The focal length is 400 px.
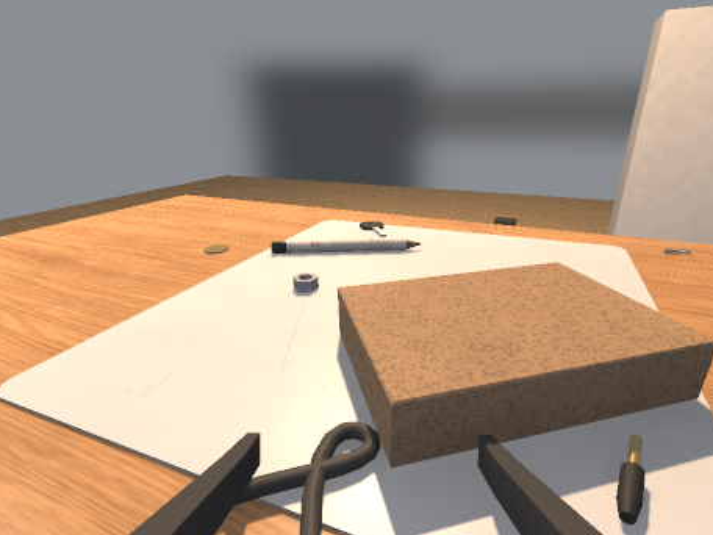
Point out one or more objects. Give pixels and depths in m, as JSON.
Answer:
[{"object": "nut", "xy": [305, 282], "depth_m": 0.288}, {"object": "pen", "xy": [341, 246], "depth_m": 0.367}, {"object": "plug", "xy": [630, 484], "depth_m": 0.125}, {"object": "key", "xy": [374, 227], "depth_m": 0.438}, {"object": "box", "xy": [508, 357], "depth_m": 0.154}, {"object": "coin", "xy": [216, 249], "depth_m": 0.388}]

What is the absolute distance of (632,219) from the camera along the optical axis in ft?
7.838

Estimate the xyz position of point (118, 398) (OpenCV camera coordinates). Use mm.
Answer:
(-109, 60, 187)

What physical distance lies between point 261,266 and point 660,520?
0.964ft

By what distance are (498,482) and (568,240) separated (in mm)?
336

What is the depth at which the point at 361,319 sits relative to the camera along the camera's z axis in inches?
7.36

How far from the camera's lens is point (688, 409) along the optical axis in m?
0.165

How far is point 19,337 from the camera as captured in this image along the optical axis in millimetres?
246

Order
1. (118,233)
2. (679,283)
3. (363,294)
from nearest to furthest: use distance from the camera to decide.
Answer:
(363,294)
(679,283)
(118,233)

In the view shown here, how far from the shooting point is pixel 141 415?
0.575 ft

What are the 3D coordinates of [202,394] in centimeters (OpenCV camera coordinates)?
(-7.1, 5.9, 18.7)

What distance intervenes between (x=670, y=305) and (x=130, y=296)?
0.371 metres

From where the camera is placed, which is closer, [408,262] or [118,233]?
[408,262]

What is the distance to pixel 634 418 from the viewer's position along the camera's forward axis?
162 millimetres

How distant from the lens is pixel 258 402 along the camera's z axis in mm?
180

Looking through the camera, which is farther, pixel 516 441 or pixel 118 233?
pixel 118 233

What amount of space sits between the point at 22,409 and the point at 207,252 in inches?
8.38

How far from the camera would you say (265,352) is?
0.218 metres
